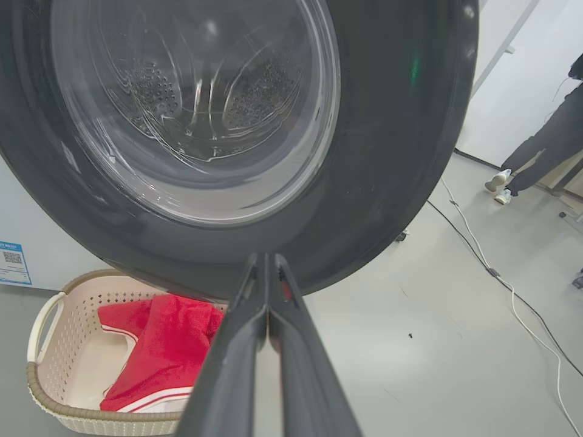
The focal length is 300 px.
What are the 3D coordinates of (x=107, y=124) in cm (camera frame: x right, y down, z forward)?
(-23.7, -12.1, 37.1)

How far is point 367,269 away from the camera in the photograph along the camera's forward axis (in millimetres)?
992

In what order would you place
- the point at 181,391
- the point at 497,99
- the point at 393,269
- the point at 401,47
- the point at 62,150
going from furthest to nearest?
the point at 497,99 > the point at 393,269 > the point at 181,391 > the point at 62,150 > the point at 401,47

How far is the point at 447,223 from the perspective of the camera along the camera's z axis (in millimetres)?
1588

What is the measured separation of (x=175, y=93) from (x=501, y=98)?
3.354 metres

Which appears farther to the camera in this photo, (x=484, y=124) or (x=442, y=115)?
(x=484, y=124)

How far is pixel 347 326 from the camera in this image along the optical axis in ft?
2.483

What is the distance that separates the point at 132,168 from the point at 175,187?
6.2 centimetres

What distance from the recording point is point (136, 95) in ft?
1.232

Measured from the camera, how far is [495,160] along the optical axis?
3.196m

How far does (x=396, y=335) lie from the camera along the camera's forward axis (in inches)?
31.54

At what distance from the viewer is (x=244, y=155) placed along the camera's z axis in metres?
0.430

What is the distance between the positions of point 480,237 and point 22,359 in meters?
1.851

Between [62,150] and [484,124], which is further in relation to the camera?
[484,124]

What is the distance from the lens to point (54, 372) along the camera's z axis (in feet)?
1.195

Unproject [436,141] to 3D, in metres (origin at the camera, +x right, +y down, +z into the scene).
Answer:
(0.110, -0.058, 0.234)

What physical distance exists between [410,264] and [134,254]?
0.992m

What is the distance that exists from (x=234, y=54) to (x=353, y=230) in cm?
25.2

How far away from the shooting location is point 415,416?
0.627 meters

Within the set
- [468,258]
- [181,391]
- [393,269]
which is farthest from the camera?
[468,258]

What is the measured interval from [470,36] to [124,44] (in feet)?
1.153

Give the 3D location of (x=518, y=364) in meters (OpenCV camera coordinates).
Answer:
(0.691, 0.445, 0.901)

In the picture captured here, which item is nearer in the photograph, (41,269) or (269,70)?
(269,70)
